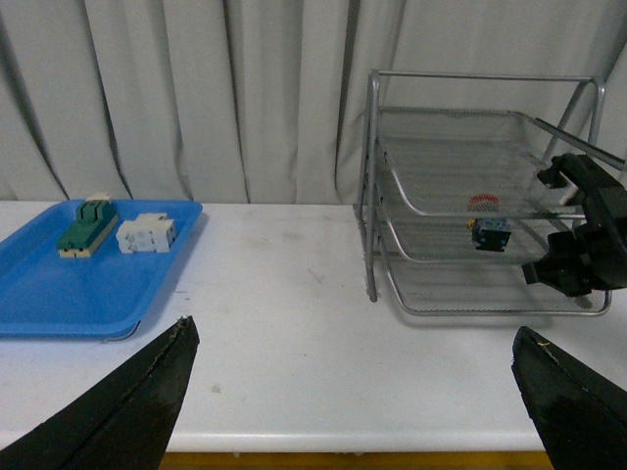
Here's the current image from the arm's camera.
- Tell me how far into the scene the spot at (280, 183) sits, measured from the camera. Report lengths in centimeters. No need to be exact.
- Somewhere near 71 cm.
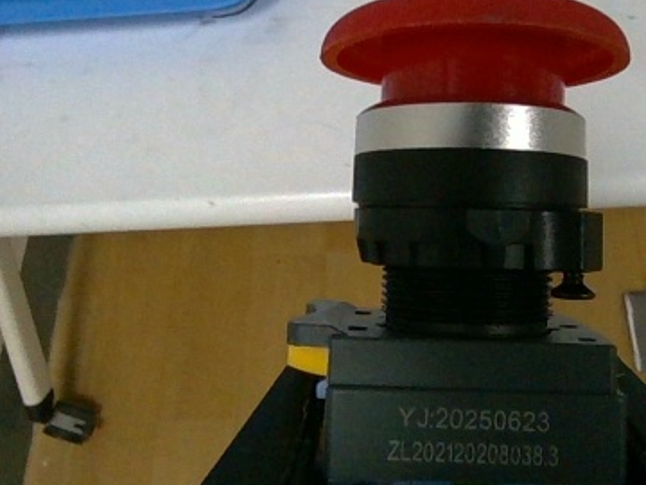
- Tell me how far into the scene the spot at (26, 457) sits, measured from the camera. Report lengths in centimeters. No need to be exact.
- Somewhere near 120 cm.
